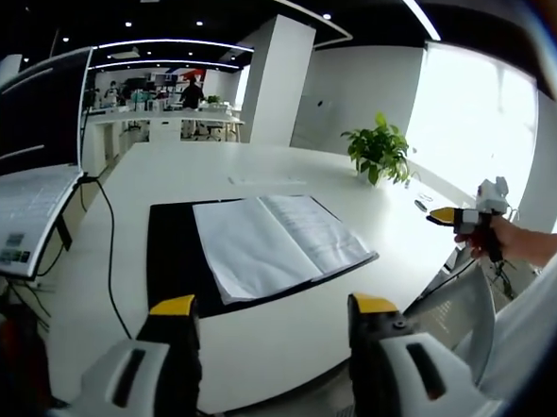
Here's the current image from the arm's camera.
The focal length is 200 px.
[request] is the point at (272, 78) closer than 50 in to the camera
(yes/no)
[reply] No.
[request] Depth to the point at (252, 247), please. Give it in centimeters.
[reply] About 38.2 cm.
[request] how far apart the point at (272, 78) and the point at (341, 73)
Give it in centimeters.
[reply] About 138.1 cm.
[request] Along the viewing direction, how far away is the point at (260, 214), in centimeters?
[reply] About 48.5 cm.
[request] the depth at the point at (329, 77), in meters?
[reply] About 3.098 m.
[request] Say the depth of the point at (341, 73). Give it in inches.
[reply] About 112.4 in.
